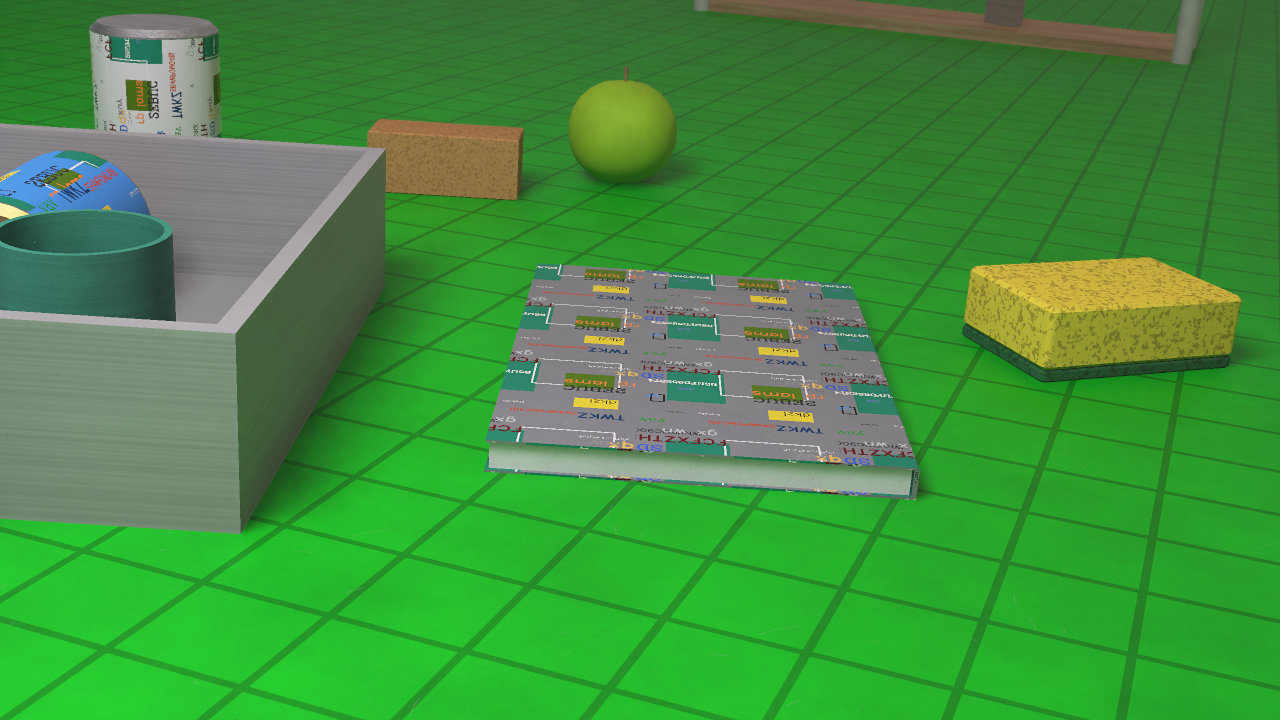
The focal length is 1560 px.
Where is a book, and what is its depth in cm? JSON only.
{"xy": [699, 385], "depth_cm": 68.4}
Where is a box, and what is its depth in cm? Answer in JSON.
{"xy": [450, 158], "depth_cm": 101.9}
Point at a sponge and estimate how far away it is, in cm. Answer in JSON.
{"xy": [1100, 318], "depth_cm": 75.4}
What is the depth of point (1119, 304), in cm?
75.8
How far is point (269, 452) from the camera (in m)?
0.589
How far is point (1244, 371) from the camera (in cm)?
79.2
